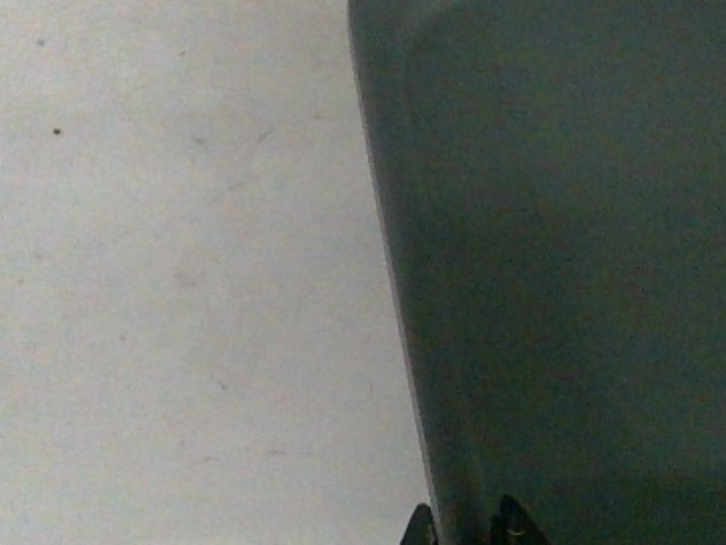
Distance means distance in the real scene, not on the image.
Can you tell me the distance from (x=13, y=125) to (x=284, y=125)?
8.3cm

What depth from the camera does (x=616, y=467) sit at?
0.106 metres

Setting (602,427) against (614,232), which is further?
(614,232)

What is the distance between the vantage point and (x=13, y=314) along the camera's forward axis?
0.215 metres

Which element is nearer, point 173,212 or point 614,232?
point 614,232

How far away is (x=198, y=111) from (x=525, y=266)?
0.165 meters

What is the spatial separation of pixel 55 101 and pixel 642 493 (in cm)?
22.4

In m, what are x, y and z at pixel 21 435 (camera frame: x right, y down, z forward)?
(-0.082, 0.039, 0.194)

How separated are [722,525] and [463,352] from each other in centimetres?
4.2

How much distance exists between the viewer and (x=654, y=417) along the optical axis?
11.2 centimetres

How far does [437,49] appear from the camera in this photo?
0.152 metres

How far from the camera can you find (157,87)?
26.9cm

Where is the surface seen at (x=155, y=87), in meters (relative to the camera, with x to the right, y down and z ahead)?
(-0.067, -0.059, 0.269)

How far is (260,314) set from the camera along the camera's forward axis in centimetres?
21.6

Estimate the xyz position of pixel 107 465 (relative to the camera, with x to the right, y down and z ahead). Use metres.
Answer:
(-0.060, 0.046, 0.190)

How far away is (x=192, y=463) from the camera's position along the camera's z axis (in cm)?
19.0

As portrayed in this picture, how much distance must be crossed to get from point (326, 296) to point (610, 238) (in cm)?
10.4

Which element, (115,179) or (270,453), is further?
(115,179)

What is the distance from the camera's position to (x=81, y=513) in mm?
182

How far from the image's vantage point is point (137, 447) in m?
0.192

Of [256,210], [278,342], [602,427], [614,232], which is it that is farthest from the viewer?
[256,210]

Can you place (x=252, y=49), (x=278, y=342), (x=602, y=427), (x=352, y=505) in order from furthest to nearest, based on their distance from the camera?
(x=252, y=49), (x=278, y=342), (x=352, y=505), (x=602, y=427)

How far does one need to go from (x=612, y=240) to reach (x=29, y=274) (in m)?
0.160
